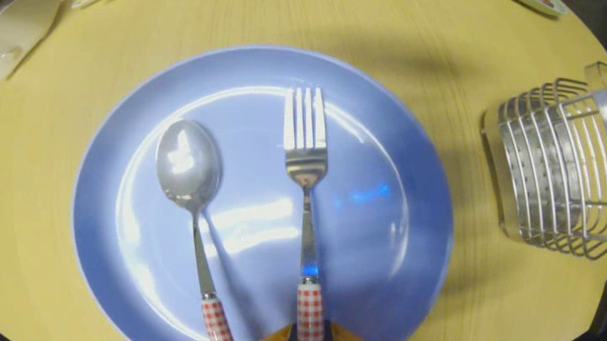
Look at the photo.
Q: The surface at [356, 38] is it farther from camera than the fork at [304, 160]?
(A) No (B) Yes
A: B
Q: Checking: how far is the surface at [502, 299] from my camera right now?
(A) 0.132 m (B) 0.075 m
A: A
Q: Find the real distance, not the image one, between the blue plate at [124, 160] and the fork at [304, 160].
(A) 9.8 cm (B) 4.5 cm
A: A
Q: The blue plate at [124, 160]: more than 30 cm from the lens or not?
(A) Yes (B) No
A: B
